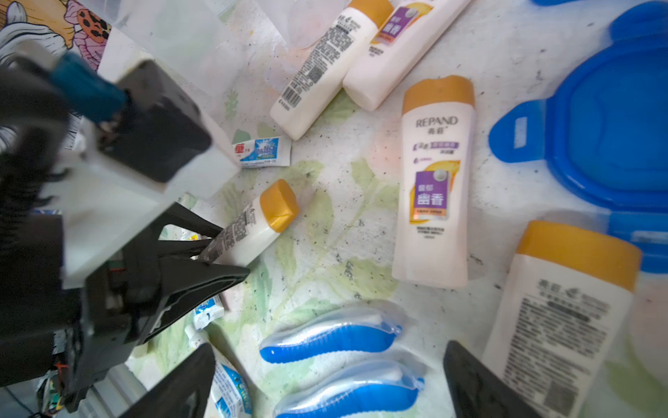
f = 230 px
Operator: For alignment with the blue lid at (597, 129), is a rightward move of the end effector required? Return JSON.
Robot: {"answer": true}
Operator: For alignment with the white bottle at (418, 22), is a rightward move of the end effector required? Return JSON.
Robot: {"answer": true}
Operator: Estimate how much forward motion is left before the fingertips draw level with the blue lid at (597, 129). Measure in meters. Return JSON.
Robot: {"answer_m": 0.064}
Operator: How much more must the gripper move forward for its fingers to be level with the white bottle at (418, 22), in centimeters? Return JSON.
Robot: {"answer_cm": 13.1}
